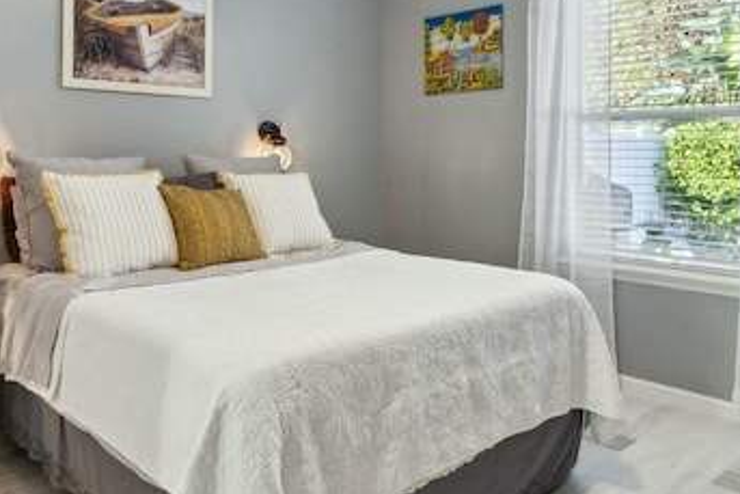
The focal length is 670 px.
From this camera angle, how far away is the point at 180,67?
336 centimetres

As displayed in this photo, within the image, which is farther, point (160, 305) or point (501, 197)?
point (501, 197)

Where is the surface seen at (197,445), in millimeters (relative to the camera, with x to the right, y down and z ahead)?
(-357, 404, 1461)

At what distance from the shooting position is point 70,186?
253 centimetres

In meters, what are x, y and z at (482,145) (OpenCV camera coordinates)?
(0.65, -0.59, 3.83)

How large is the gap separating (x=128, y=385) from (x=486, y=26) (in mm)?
2808

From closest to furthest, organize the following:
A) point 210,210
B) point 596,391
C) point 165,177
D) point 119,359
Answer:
point 119,359 → point 596,391 → point 210,210 → point 165,177

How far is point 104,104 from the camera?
3.15m

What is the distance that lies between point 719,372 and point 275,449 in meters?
2.35

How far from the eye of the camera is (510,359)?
2.07 meters

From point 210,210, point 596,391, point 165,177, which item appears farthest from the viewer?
point 165,177

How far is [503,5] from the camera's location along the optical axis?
11.9 ft

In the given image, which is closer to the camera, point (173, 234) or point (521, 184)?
point (173, 234)

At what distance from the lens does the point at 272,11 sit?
3.72 m

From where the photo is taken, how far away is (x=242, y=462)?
1.42m

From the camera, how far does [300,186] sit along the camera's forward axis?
126 inches

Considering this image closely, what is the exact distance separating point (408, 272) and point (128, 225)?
1.08 metres

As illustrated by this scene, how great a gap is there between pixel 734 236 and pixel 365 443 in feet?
6.94

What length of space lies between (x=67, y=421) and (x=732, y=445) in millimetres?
2445

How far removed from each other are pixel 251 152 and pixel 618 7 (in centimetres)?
205

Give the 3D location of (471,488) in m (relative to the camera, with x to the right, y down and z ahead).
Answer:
(0.29, 0.68, 2.02)

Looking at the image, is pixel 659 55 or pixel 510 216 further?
pixel 510 216

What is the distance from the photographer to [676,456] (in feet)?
8.73
